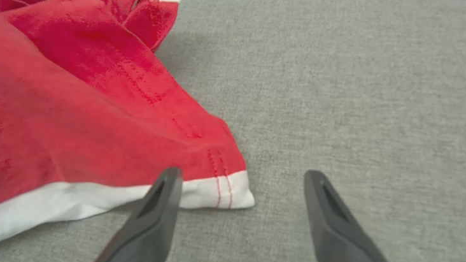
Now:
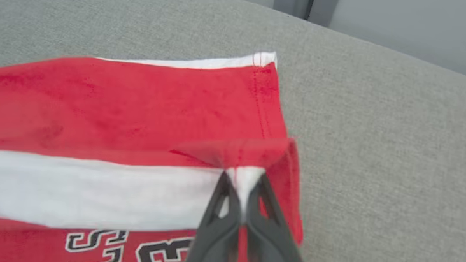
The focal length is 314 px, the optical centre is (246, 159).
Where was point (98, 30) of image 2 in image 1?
hidden
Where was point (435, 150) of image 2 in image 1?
out of view
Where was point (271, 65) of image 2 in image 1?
moved
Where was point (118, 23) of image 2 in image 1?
out of view
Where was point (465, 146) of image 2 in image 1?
out of view
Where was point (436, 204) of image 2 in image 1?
out of view
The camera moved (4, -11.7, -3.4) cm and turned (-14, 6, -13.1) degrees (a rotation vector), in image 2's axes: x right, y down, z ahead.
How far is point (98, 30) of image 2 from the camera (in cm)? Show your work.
Match in image 1: hidden, so can't triangulate
Depth ≈ 25.6 cm
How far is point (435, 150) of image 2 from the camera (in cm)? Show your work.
Match in image 1: out of view, so can't triangulate
Depth ≈ 22.7 cm
